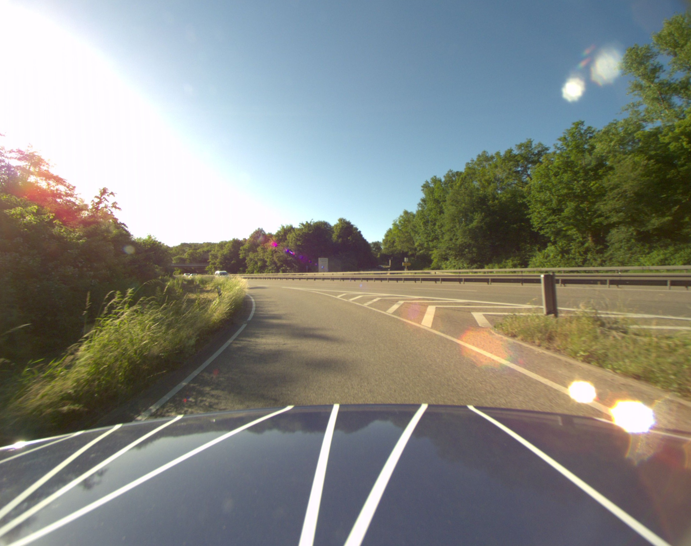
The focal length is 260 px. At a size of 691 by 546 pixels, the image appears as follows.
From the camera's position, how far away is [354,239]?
68365mm

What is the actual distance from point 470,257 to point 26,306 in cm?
4706

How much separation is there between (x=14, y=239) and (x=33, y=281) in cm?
179

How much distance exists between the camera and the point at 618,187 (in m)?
26.2

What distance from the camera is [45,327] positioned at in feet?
20.0

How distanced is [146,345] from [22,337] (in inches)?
150

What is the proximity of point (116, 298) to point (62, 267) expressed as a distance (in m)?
1.50

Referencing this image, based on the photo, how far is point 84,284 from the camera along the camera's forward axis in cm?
721

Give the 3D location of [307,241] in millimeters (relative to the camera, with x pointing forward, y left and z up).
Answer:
(66945, 9777, 8175)

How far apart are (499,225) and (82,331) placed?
54.9 meters

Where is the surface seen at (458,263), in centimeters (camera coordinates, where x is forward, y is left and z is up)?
(4799, -2046, 177)

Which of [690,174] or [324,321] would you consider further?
[690,174]

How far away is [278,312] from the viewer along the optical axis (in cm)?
1075

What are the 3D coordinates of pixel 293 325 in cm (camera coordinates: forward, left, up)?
(817, 165, -165)

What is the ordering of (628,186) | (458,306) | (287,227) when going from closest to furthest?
(458,306) → (628,186) → (287,227)

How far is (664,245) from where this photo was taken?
25230 mm

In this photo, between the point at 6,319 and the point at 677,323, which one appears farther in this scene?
the point at 677,323

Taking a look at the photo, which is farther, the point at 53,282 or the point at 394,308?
the point at 394,308

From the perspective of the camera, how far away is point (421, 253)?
6406cm

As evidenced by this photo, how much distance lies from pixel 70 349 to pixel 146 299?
6225 millimetres

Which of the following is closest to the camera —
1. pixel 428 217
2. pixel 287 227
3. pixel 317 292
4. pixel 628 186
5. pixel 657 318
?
pixel 657 318

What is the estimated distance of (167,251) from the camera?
27.0 m

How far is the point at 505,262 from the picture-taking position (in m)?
38.7
